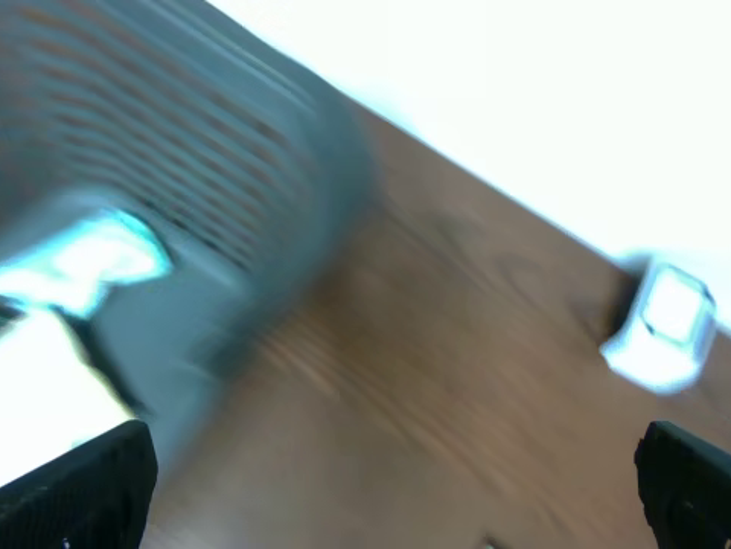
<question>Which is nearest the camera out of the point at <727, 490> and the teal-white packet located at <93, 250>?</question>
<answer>the point at <727, 490></answer>
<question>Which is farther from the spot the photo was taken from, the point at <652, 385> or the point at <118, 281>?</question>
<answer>the point at <652, 385></answer>
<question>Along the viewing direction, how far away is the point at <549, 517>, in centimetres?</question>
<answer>around 48.9 cm</answer>
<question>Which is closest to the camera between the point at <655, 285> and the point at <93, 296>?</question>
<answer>the point at <93, 296></answer>
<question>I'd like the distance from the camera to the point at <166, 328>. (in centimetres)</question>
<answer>around 44.9 cm</answer>
